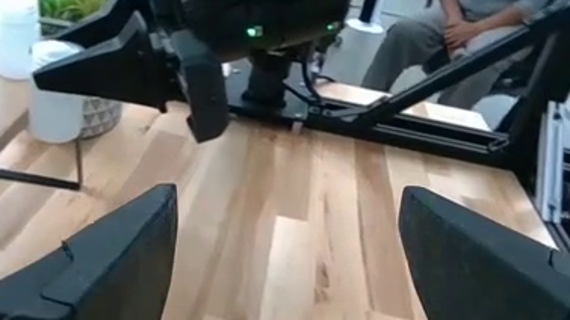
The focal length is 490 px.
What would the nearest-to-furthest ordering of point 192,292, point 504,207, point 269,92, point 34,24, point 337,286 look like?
point 34,24 → point 192,292 → point 337,286 → point 504,207 → point 269,92

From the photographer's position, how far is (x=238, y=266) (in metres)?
0.454

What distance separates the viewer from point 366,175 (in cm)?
62.9

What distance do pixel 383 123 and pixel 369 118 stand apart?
3.3 cm

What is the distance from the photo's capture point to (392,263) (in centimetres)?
49.9

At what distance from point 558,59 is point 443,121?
0.192m

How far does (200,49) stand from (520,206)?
20.08 inches

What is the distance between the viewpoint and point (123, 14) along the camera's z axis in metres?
0.308

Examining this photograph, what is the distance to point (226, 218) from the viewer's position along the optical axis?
0.507 metres

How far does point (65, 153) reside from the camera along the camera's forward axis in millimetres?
541

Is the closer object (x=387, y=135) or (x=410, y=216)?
(x=410, y=216)

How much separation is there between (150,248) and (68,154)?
1.679ft

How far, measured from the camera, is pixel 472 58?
63.2cm

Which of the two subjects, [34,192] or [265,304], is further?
[34,192]

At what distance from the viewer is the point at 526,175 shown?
692mm

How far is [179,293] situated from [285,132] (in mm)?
322

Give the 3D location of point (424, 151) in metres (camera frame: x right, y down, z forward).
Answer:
(0.196, -0.013, 0.707)

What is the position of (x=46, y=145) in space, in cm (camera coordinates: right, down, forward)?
(-27.6, -1.6, 54.7)

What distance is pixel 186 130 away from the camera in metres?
0.635

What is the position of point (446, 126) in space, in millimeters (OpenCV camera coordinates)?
(237, -51, 736)

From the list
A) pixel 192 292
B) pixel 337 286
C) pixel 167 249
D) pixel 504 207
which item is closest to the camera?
pixel 167 249

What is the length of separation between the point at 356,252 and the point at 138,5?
32.4 cm

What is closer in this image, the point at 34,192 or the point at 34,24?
the point at 34,24
